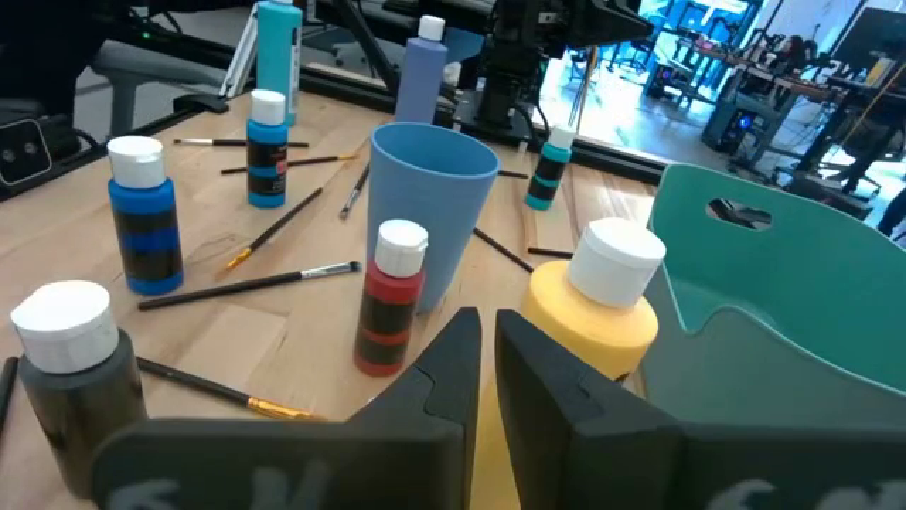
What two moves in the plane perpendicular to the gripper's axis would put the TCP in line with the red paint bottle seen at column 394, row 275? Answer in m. Left 0.041 meters; down 0.039 meters.
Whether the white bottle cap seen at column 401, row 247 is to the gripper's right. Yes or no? No.
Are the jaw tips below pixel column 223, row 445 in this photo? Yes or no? No.
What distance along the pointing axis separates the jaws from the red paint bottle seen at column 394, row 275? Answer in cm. About 13.1 centimeters.
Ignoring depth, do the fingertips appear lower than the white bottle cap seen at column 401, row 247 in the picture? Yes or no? Yes.
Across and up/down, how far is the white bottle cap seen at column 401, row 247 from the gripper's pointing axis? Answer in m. Left 0.036 meters; down 0.022 meters.
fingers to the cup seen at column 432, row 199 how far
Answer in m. About 0.174 meters.
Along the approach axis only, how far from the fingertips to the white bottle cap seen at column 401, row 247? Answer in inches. About 5.0 inches.
